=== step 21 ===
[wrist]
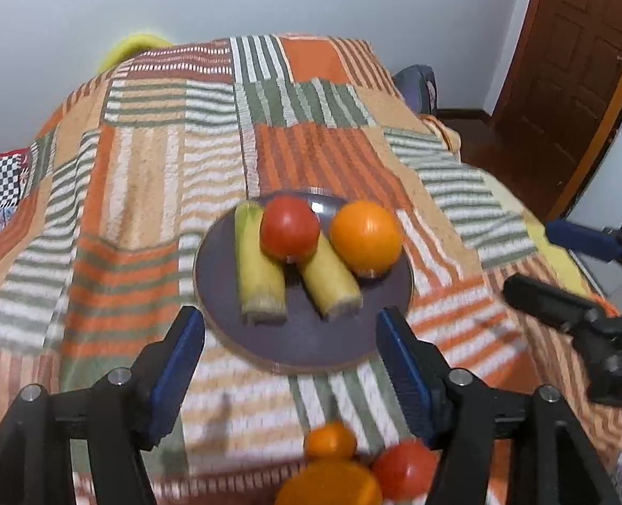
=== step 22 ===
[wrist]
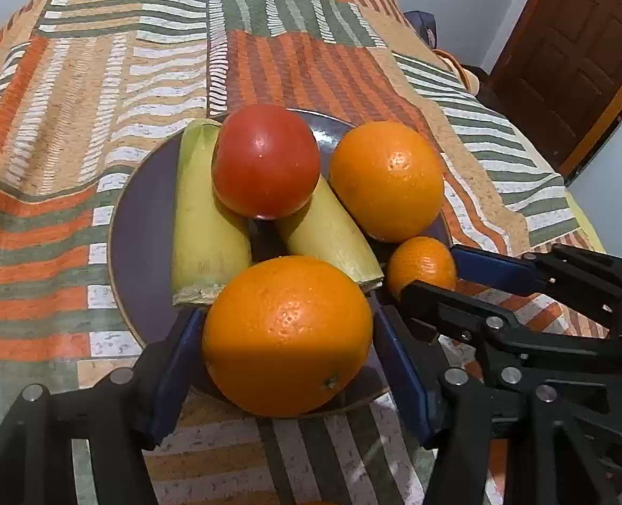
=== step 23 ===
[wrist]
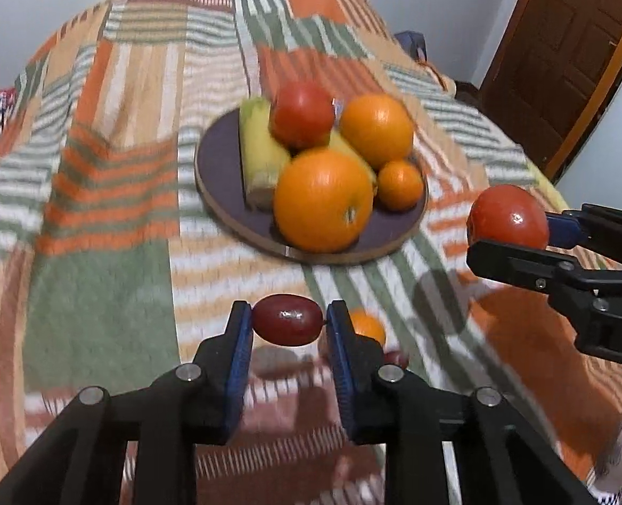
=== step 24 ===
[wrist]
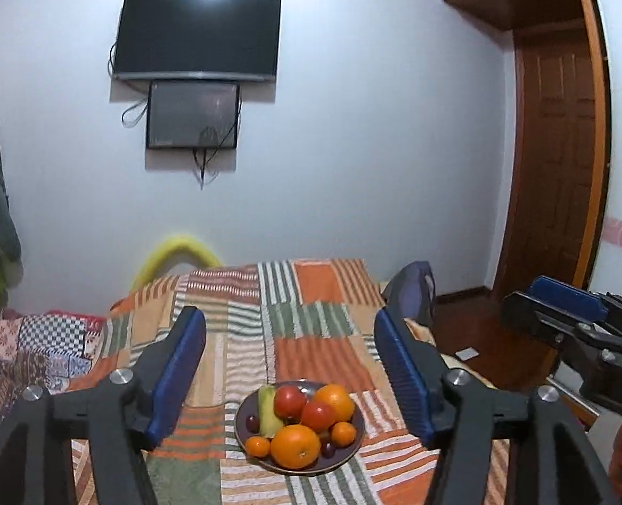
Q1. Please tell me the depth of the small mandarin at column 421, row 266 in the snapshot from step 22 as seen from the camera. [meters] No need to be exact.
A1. roughly 0.15m

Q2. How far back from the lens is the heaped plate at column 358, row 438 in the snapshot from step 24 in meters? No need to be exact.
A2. roughly 0.43m

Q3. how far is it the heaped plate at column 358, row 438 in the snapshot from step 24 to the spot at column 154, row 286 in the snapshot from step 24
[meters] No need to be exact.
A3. roughly 0.58m

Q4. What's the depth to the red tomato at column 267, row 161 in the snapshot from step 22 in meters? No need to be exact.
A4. roughly 0.12m

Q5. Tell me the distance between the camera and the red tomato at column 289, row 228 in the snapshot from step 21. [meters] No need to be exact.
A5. roughly 0.24m

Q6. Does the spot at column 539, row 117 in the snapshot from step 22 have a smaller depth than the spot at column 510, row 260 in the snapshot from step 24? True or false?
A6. true

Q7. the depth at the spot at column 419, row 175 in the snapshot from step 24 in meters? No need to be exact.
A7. roughly 1.79m

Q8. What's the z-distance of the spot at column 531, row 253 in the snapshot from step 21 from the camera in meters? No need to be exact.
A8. roughly 0.36m

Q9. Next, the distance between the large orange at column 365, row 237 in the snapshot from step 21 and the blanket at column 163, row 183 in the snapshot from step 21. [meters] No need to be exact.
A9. roughly 0.25m

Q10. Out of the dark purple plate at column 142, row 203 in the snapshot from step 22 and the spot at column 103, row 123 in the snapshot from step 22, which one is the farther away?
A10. the spot at column 103, row 123 in the snapshot from step 22

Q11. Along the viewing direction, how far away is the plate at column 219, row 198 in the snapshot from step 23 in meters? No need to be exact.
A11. roughly 0.22m

